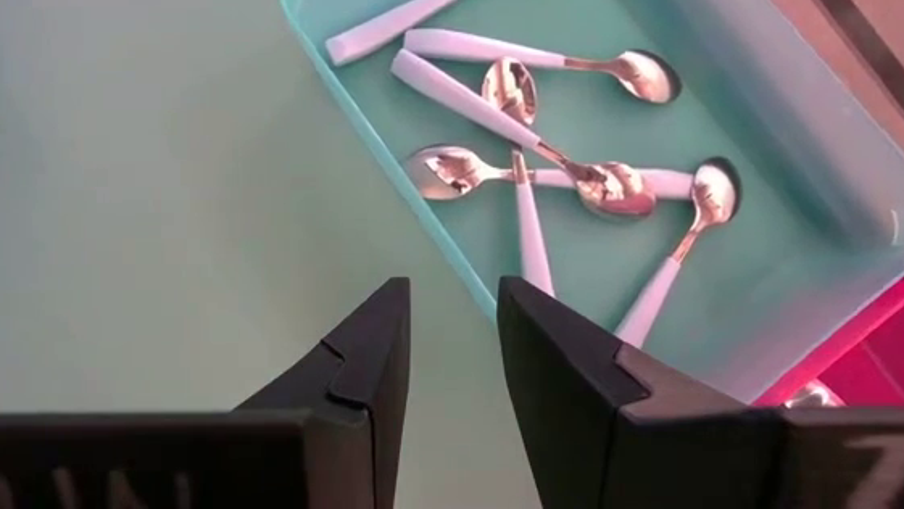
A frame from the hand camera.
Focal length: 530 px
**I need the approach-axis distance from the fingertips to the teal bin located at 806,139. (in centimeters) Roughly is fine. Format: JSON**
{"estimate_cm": 16}

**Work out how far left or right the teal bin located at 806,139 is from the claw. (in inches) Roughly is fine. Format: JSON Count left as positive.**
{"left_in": -7}

